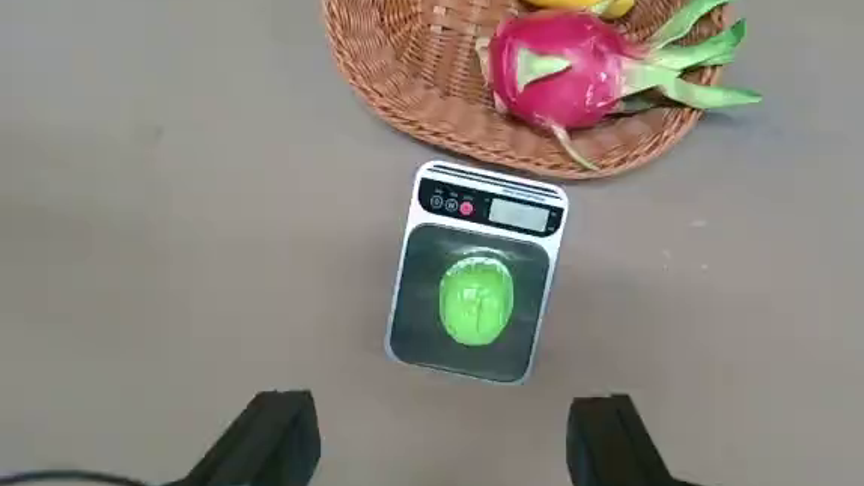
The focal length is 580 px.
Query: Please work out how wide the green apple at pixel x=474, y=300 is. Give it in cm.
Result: 6.2
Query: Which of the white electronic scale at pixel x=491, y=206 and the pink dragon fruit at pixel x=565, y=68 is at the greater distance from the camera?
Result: white electronic scale
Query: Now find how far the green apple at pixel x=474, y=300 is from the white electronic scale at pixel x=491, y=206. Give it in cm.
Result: 10.9
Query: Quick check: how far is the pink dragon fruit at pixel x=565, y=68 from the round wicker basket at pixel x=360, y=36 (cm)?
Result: 19.9
